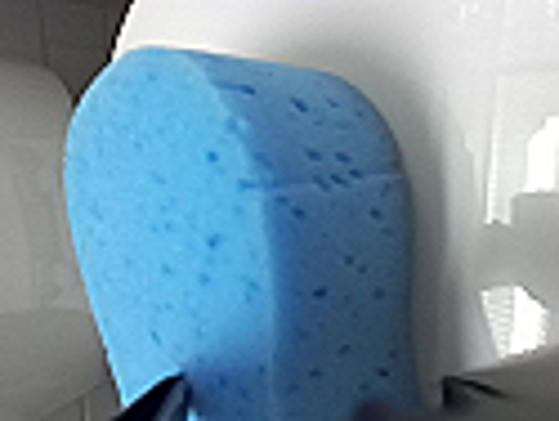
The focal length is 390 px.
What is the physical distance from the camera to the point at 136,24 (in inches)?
8.93

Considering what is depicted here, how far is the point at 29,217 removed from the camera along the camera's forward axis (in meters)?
0.260

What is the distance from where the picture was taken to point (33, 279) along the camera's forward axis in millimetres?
261

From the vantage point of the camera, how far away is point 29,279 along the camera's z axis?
0.258 meters
